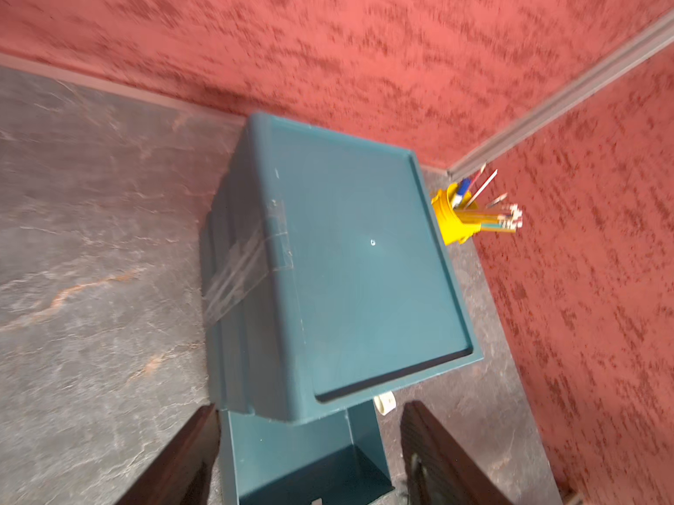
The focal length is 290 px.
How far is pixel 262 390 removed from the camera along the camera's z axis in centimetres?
19.4

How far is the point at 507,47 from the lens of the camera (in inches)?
20.91

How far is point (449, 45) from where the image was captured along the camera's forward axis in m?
0.497

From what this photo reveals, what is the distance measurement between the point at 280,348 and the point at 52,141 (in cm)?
38.8

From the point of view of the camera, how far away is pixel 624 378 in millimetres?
608

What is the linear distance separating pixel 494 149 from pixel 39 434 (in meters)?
0.951

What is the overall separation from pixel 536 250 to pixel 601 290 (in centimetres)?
13.3

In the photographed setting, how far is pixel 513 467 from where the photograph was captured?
1.898ft

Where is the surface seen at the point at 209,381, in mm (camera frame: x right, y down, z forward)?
(-145, 137, 320)

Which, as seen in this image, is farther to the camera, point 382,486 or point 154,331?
point 382,486

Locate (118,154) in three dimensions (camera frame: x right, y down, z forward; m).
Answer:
(-0.290, -0.122, 0.361)

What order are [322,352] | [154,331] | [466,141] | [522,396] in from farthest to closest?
[466,141] → [522,396] → [154,331] → [322,352]

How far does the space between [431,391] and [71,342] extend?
1.700 ft

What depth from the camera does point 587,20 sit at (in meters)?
0.522

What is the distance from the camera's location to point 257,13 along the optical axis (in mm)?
378

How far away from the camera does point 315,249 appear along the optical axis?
209 millimetres

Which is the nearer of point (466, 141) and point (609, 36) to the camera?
point (609, 36)

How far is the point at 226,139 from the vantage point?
460 millimetres

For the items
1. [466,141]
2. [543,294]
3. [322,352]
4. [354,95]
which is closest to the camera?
[322,352]

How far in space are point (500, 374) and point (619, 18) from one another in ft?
2.085

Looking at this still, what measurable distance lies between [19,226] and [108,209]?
0.082m

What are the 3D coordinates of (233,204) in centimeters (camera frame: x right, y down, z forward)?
(-9.1, -3.9, 24.9)

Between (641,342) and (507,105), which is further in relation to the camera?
(507,105)
